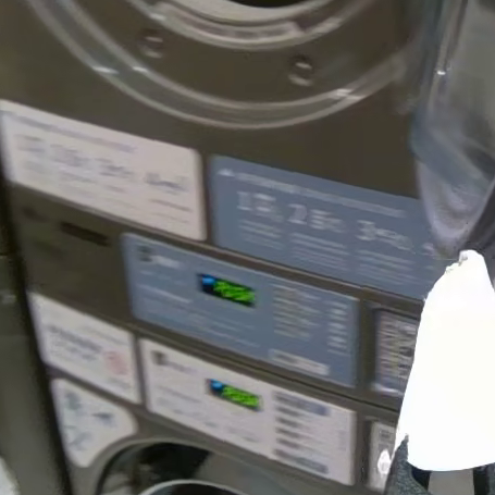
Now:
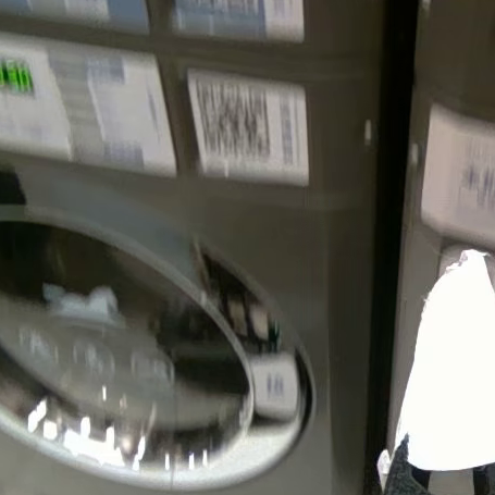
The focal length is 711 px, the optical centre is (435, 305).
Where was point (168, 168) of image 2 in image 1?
[344, 480]
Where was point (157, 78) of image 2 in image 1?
[351, 421]
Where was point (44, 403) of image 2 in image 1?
out of view
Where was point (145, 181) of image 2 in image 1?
[324, 487]
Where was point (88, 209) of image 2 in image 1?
out of view
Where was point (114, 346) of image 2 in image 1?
out of view
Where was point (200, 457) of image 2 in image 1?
out of view
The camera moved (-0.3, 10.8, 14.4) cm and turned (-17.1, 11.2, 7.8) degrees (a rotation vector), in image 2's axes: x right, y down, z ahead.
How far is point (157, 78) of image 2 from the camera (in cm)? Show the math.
Match in image 1: (351, 421)
Lens distortion: small
Without the rotation = (351, 421) rotated by (17.1, -11.2, -7.8) degrees = (208, 228)
Parallax in y = 228 - 78 = 150 px
Pixels from centre = 228 - 305 = -77 px
Depth = (focal length * move down - pixels from centre * move ahead) / parallax = (711 * 10.8 - (-77) * 14.4) / 150 = (7678.8 - (-1108.8)) / 150 = 8787.6 / 150 = 58.6 cm
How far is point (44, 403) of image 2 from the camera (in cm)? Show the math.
Match in image 1: out of view, so can't triangulate
Depth by eye ~ 97.3 cm
